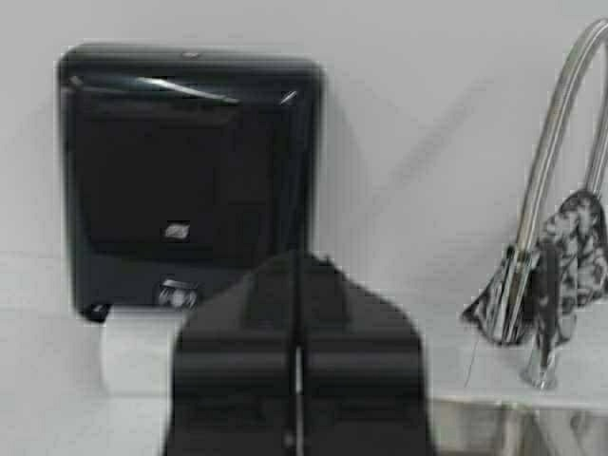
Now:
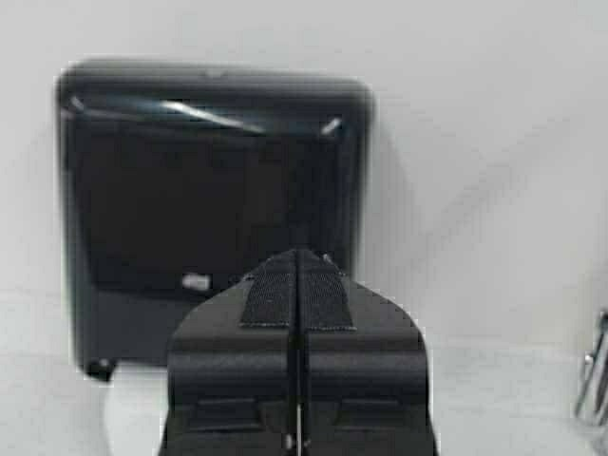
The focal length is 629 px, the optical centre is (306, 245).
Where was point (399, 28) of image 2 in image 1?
[348, 17]
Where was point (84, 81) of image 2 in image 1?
[82, 62]
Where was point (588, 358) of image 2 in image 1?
[502, 288]
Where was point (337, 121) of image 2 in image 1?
[296, 92]
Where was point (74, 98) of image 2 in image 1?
[73, 76]
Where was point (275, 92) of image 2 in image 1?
[243, 71]
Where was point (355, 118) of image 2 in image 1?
[310, 90]
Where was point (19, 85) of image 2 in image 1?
[18, 68]
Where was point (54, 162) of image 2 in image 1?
[50, 136]
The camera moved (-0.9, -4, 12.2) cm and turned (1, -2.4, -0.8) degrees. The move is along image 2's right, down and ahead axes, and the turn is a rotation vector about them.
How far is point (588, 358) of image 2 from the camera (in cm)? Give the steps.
In image 1: (502, 288)
Lens distortion: small
With the camera's turn undone = (502, 288) rotated by (-1, 2.4, 0.8) degrees = (531, 303)
Shift in x = 531 - 588 = -57 px
Pixels from centre = 531 - 306 = 225 px
Depth = (focal length * move right - pixels from centre * move ahead) / shift = (629 * (-0.9) - 225 * 12.2) / (-57) = (-566.1 - 2745) / (-57) = -3311.1 / (-57) = 58.1 cm
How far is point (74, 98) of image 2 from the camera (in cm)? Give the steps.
In image 1: (73, 76)
Lens distortion: small
With the camera's turn undone = (73, 76) rotated by (-1, 2.4, 0.8) degrees = (106, 87)
Shift in x = 106 - 74 = 32 px
Pixels from centre = 106 - 306 = -200 px
Depth = (focal length * move right - pixels from centre * move ahead) / shift = (629 * (-0.9) - (-200) * 12.2) / 32 = (-566.1 - (-2440)) / 32 = 1873.9 / 32 = 58.6 cm
